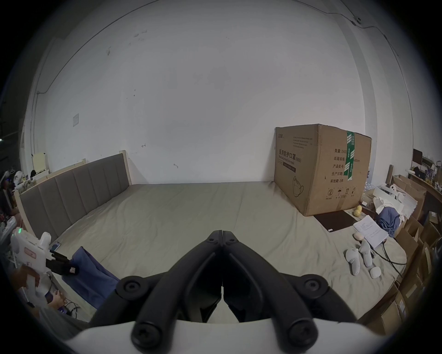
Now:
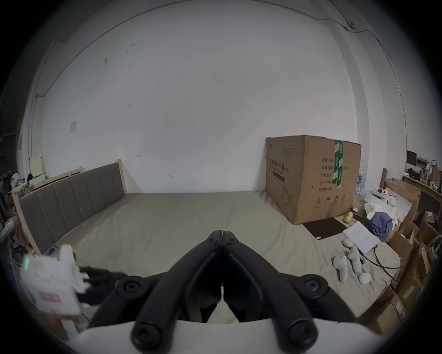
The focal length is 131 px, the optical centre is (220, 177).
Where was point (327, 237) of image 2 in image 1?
[338, 230]
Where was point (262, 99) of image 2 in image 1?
[271, 89]
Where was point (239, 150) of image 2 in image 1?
[247, 139]
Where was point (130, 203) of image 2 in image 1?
[135, 194]
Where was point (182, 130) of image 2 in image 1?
[189, 119]
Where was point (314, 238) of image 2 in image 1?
[326, 230]
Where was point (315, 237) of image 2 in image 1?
[327, 229]
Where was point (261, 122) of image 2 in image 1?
[270, 111]
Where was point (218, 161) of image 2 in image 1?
[226, 151]
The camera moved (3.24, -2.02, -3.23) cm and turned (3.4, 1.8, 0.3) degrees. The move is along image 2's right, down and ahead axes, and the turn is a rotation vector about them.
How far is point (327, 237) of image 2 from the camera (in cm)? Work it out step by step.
Match in image 1: (338, 230)
Lens distortion: too large to triangulate
Depth ≈ 48.4 cm
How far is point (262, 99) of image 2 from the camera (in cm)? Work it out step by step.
Match in image 1: (271, 89)
Lens distortion: too large to triangulate
Depth ≈ 103.2 cm
